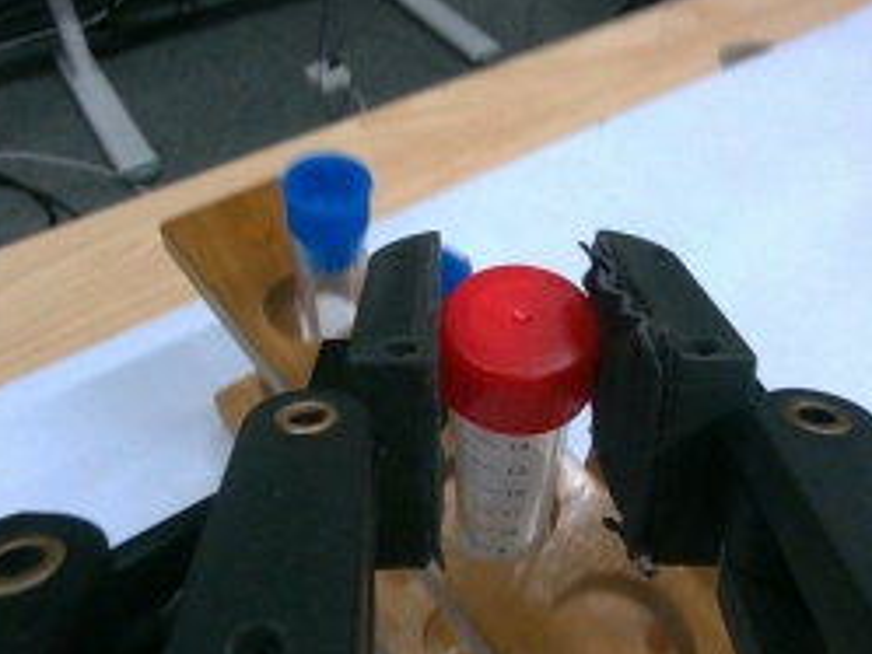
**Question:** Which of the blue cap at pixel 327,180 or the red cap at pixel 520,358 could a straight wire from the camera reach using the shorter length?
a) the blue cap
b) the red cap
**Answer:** b) the red cap

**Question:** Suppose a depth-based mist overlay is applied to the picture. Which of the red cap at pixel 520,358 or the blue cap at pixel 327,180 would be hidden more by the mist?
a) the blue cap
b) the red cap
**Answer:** a) the blue cap

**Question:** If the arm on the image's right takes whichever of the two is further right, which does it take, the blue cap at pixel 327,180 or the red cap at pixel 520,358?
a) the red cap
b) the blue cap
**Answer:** a) the red cap

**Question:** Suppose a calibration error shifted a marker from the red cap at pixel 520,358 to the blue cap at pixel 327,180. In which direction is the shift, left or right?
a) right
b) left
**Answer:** b) left

